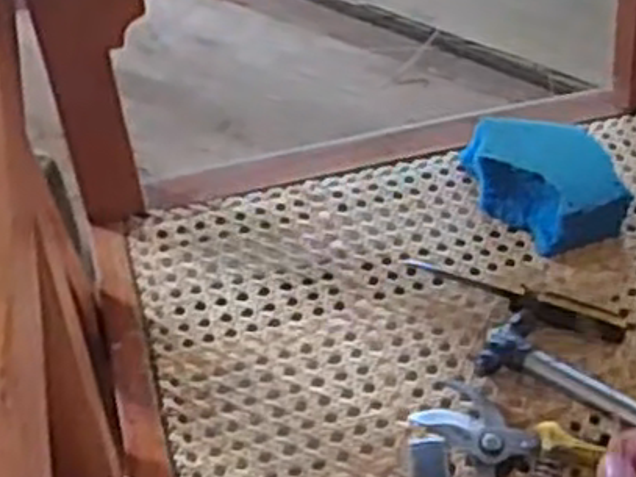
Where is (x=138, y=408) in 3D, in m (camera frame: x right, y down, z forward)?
(-0.111, 0.109, 0.709)

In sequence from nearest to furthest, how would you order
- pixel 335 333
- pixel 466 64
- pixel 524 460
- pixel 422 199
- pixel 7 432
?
pixel 7 432
pixel 524 460
pixel 335 333
pixel 422 199
pixel 466 64

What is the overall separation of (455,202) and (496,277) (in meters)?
0.08

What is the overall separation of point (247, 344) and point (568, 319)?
22.7 cm

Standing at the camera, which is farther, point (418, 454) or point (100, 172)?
point (100, 172)

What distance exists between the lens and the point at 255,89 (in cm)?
161.3

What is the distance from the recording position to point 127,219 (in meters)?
0.83

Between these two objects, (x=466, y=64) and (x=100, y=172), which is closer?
(x=100, y=172)

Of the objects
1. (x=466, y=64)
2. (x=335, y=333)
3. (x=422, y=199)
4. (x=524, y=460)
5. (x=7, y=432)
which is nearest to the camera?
(x=7, y=432)

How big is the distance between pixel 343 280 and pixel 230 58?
95.6 centimetres

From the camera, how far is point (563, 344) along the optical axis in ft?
2.39

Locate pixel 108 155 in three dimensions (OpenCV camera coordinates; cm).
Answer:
(-14.7, -6.1, 79.5)

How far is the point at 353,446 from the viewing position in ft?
2.22

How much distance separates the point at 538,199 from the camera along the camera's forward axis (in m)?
0.78

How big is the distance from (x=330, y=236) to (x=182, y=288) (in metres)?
0.11

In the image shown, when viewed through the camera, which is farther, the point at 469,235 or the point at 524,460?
the point at 469,235

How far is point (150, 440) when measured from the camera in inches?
27.23

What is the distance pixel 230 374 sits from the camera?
0.72m

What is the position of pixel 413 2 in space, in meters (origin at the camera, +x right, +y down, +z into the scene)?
(0.159, -0.395, 1.708)

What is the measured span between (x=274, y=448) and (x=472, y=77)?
3.499ft

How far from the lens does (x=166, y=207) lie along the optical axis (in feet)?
2.74

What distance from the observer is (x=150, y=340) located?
2.457ft

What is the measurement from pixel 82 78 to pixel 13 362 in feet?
1.26
